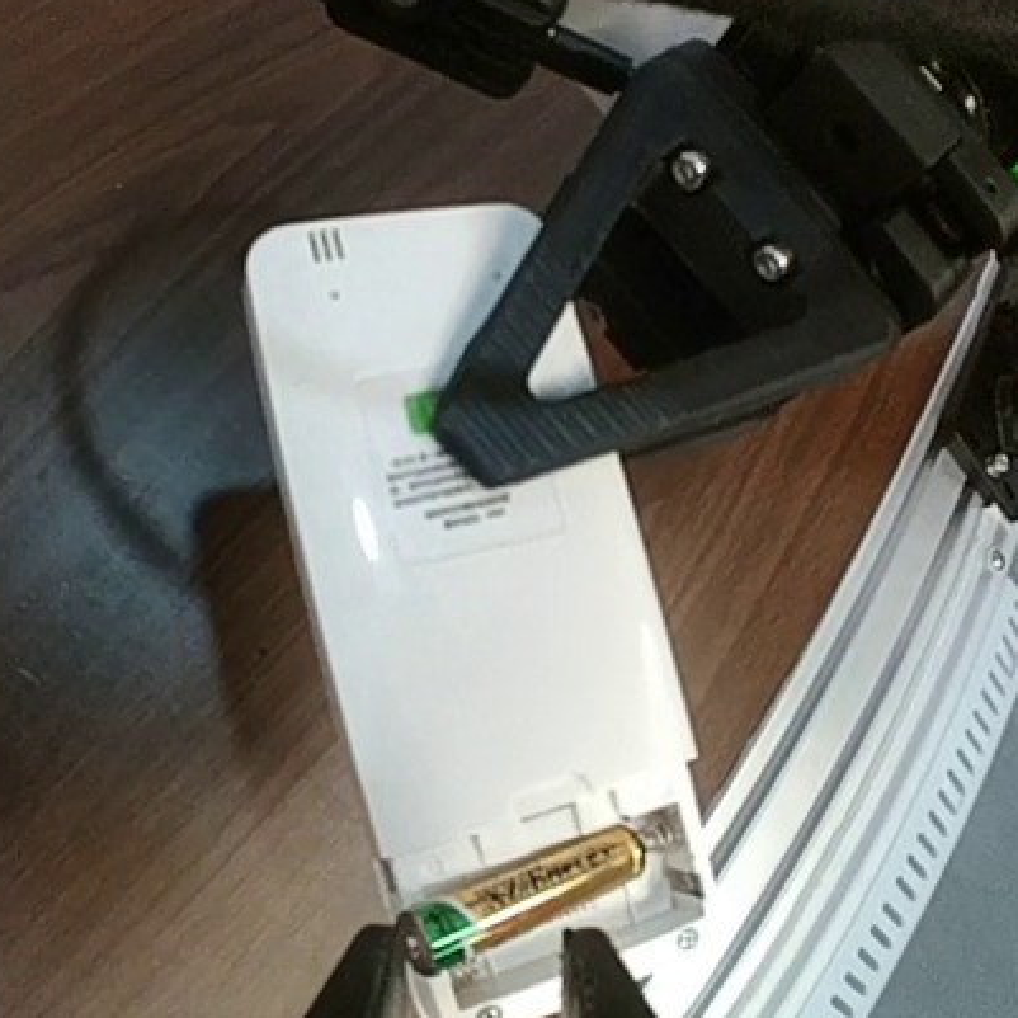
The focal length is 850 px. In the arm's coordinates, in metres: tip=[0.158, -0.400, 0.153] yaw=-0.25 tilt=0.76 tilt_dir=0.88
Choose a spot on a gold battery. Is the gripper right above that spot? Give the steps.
Gold battery: at (521, 894)
Going straight down, the gripper lands at: (421, 925)
Error right in the image ≈ 0.016 m
Error up in the image ≈ 0.004 m
Image right, in the arm's axes = (cos(yaw), sin(yaw)) = (cos(-0.25), sin(-0.25)) = (0.969, -0.247)
Image up, in the arm's axes = (-sin(yaw), cos(yaw)) = (0.247, 0.969)
Move = error right · image right + error up · image up = 0.016 · (0.969, -0.247) + 0.004 · (0.247, 0.969) = (0.016, 0.000) m
Goal = tip + move = (0.158, -0.400) + (0.016, 0.000) = (0.174, -0.400) m
Distance to move = √(0.016² + 0.000²) = 0.016 m
Lined up (within 0.02 m)? 0.016 < 0.02, so yes
